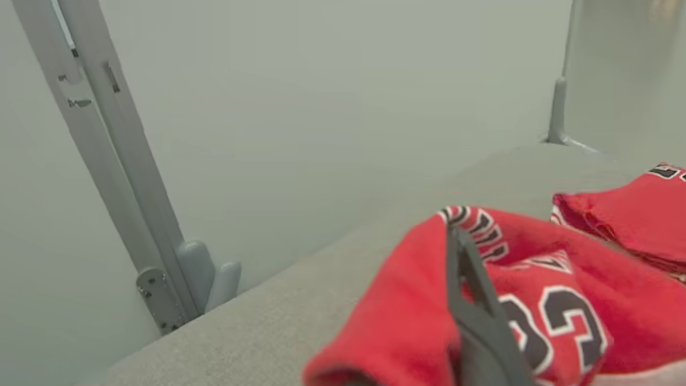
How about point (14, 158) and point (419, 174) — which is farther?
point (419, 174)

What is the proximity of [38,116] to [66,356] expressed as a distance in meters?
0.310

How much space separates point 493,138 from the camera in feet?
3.535

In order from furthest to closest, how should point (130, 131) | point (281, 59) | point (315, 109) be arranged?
point (315, 109), point (281, 59), point (130, 131)

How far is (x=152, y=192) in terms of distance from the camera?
66.5cm

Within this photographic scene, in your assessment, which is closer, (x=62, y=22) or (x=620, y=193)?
(x=620, y=193)

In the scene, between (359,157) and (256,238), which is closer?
(256,238)

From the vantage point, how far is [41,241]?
0.600 meters

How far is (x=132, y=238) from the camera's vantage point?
667 millimetres

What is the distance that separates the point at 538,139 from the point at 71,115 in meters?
1.013

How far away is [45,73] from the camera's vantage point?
54.9 centimetres

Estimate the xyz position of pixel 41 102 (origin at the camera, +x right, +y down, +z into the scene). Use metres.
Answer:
(-0.309, -0.094, 0.554)

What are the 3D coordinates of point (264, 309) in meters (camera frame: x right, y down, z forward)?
(-0.065, 0.098, 0.418)

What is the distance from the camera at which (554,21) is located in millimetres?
1058

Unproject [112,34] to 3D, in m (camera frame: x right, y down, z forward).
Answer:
(-0.249, -0.173, 0.577)

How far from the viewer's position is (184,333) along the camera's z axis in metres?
0.418

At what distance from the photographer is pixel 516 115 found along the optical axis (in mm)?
1098

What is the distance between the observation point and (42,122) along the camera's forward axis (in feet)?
1.842

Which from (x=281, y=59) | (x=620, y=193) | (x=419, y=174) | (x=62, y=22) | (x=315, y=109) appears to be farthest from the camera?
(x=419, y=174)

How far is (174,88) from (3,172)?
0.652 feet

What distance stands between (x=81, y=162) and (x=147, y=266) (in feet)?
0.547

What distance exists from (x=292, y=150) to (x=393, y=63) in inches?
9.08

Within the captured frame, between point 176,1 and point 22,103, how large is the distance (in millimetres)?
196
